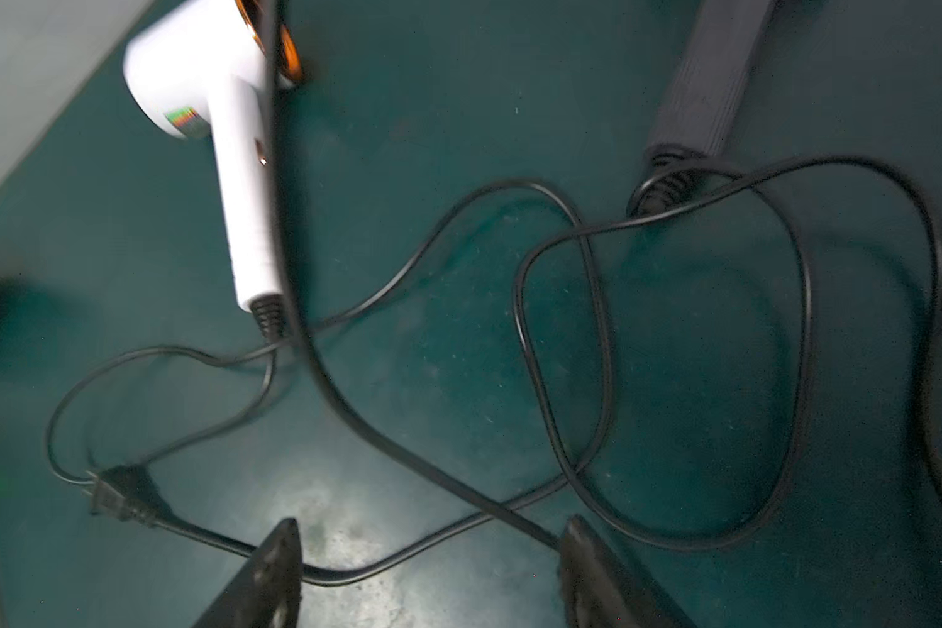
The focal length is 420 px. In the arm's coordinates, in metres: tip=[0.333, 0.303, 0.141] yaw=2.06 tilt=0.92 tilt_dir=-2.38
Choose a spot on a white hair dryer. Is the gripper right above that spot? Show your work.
White hair dryer: pixel (193, 61)
Spot straight below the gripper: (512, 520)
Gap right in the image ≈ -0.202 m
Gap up in the image ≈ 0.283 m
Image right, in the arm's axes = (cos(yaw), sin(yaw)) = (cos(2.06), sin(2.06)) = (-0.470, 0.883)
Image up, in the arm's axes = (-sin(yaw), cos(yaw)) = (-0.883, -0.470)
Move = gap right · image right + gap up · image up = -0.202 · (-0.470, 0.883) + 0.283 · (-0.883, -0.470) = (-0.155, -0.311) m
Target = tip + move = (0.333, 0.303) + (-0.155, -0.311) = (0.178, -0.008) m
Distance to move = √((-0.155)² + (-0.311)²) = 0.347 m
Lined up (within 0.02 m)? 0.347 ≥ 0.02, so no
